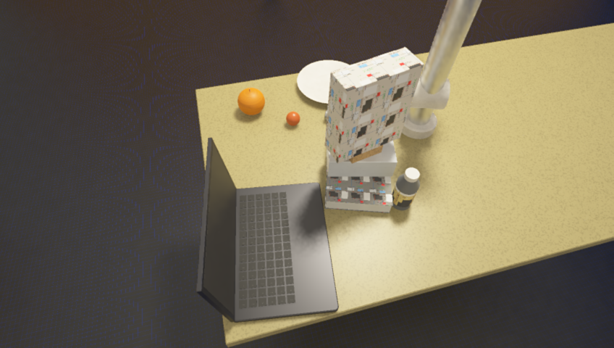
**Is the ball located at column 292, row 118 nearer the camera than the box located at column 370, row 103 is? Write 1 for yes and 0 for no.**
0

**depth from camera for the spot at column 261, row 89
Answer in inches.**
43.1 inches

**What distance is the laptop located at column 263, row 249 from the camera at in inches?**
30.3 inches

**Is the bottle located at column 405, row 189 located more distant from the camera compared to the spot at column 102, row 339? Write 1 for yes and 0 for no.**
0

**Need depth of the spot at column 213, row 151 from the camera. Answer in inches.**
27.8 inches

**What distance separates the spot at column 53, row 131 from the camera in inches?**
81.0 inches

